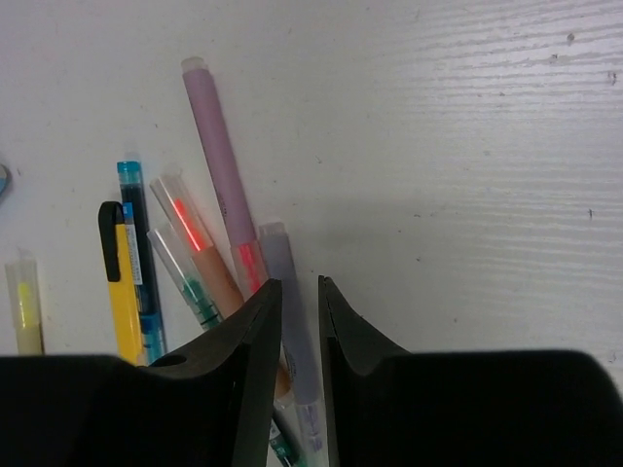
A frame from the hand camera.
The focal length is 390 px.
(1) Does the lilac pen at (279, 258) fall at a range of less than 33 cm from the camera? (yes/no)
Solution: yes
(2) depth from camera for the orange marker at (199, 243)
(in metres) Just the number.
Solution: 0.177
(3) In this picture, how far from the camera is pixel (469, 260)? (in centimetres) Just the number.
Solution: 14.6
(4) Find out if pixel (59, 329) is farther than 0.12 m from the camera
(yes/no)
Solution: yes
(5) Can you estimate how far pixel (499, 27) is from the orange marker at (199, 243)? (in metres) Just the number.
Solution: 0.146
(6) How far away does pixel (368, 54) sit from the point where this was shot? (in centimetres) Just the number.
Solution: 14.4
